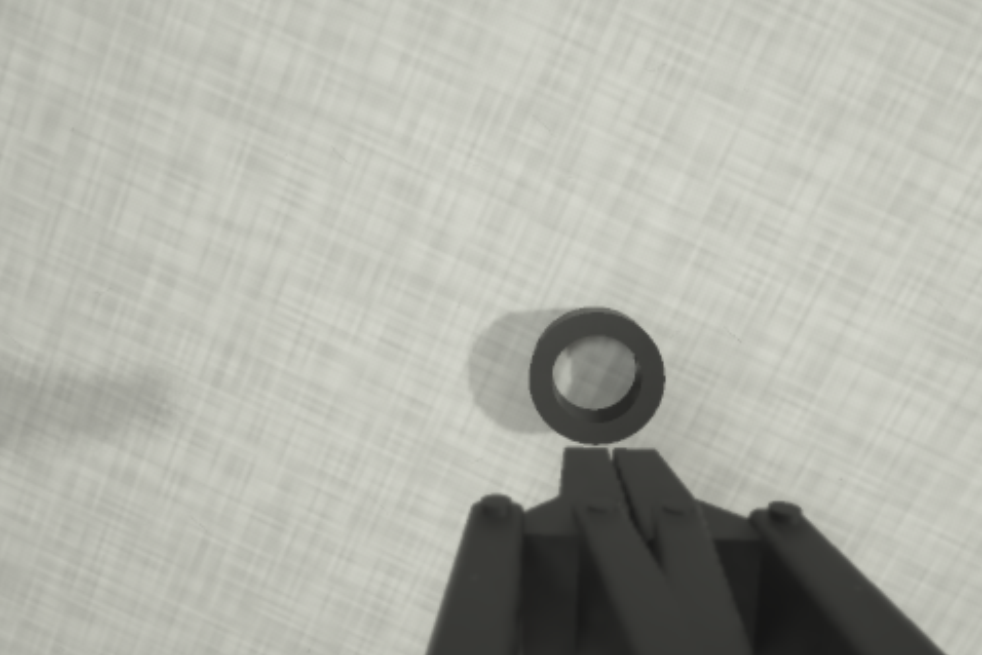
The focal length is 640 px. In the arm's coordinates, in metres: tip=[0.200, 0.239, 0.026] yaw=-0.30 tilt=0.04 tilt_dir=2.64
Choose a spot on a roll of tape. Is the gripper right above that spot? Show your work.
Roll of tape: pixel (607, 417)
Going straight down, the gripper lands at: (584, 370)
Offset right in the image ≈ 0.008 m
Offset up in the image ≈ -0.014 m
Image right, in the arm's axes = (cos(yaw), sin(yaw)) = (cos(-0.30), sin(-0.30)) = (0.955, -0.296)
Image up, in the arm's axes = (-sin(yaw), cos(yaw)) = (0.296, 0.955)
Move = offset right × image right + offset up × image up = 0.008 × (0.955, -0.296) + (-0.014) × (0.296, 0.955) = (0.003, -0.016) m
Target = tip + move = (0.200, 0.239) + (0.003, -0.016) = (0.203, 0.223) m
Length of the move = √(0.003² + (-0.016)²) = 0.016 m
Lined up (within 0.02 m)? 0.016 < 0.02, so yes
